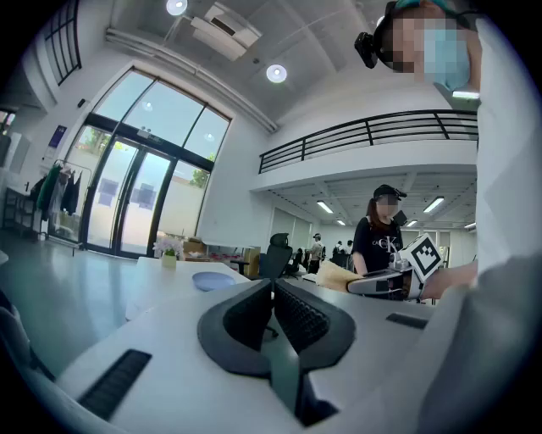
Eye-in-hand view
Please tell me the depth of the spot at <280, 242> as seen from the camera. Around 141.8 cm.
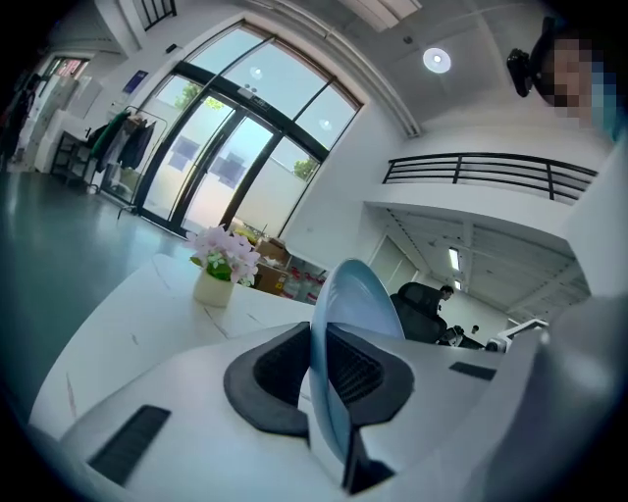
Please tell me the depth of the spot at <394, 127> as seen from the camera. Around 282.7 cm.
